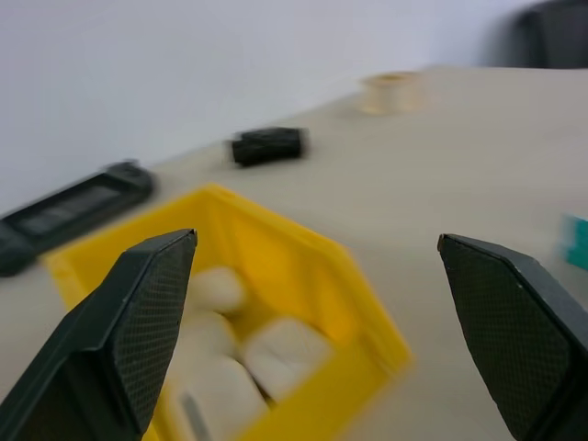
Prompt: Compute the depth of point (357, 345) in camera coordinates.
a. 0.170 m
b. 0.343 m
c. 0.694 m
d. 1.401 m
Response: a.

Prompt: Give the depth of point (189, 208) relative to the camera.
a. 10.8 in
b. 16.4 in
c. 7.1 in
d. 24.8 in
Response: a.

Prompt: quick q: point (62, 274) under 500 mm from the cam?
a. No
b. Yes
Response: b.

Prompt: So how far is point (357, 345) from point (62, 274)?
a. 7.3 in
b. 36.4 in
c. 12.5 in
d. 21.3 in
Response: a.

